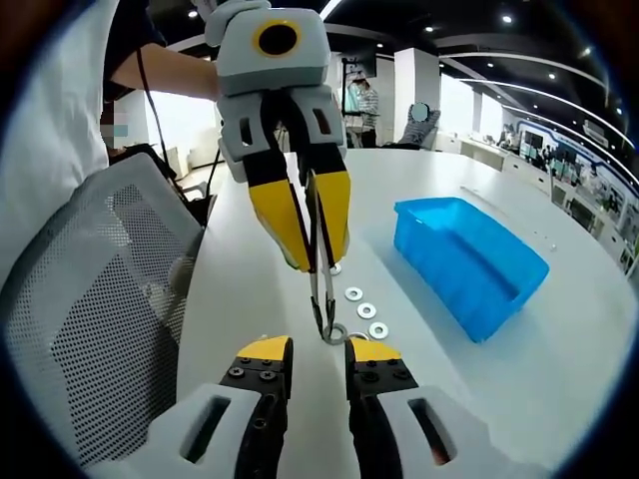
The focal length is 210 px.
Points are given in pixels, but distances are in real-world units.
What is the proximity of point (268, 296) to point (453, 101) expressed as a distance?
18.242ft

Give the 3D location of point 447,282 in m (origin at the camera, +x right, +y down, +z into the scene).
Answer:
(0.112, 0.034, 0.160)

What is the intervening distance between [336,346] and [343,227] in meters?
0.092

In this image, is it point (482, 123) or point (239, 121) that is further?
point (482, 123)

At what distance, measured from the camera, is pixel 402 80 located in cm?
306.1

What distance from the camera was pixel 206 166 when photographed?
12.263 feet

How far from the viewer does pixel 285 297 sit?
18.2cm

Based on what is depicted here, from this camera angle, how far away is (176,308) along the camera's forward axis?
182mm

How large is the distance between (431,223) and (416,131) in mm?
2346

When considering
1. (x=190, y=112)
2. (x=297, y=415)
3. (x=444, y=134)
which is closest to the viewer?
(x=297, y=415)

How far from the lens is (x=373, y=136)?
2.205m

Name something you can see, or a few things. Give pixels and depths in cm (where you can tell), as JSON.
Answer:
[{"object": "small silver washer", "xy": [334, 333], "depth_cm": 15.1}, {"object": "blue container", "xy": [479, 289], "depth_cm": 12.3}, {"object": "grey mesh chair", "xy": [100, 330]}]

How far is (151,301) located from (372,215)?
1.016 feet

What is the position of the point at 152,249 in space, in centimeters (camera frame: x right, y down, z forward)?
(-19.7, 0.7, 18.8)

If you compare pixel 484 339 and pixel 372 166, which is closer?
pixel 484 339

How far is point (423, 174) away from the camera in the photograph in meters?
0.508

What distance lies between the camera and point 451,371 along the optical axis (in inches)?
4.43

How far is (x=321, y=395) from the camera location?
110 millimetres
